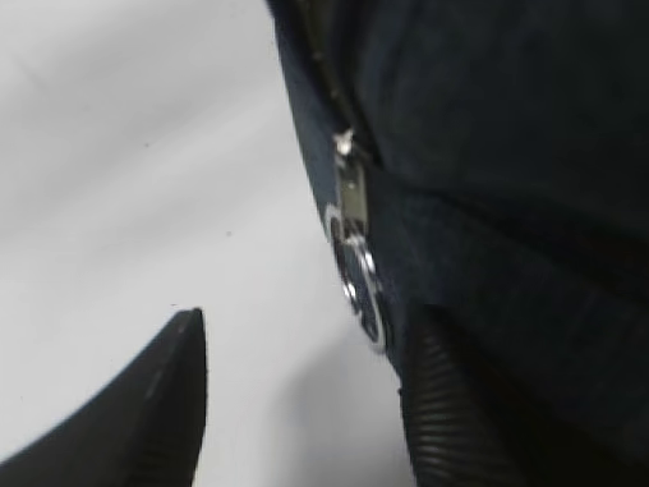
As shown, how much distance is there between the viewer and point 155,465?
0.084m

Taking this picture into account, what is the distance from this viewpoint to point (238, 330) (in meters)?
0.183

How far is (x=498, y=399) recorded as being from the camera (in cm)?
8.7

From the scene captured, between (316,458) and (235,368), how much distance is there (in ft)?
0.112

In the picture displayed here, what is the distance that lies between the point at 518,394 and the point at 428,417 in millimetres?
19

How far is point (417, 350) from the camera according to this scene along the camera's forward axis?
109 mm

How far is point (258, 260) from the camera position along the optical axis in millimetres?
197

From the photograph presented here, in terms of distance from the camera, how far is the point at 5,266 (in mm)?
214

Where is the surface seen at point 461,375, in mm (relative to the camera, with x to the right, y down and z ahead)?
(20, 19, 92)

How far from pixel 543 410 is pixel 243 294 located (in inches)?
4.63

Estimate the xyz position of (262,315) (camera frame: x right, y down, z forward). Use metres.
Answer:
(-0.018, 0.021, 0.184)

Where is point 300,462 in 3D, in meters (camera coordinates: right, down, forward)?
(-0.006, 0.054, 0.159)

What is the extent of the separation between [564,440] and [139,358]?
0.060 meters

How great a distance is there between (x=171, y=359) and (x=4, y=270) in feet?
0.479

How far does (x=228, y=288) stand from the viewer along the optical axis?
0.192 metres

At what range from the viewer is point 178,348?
0.323ft

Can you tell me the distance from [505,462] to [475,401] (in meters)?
0.014

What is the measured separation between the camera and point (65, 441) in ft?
0.248
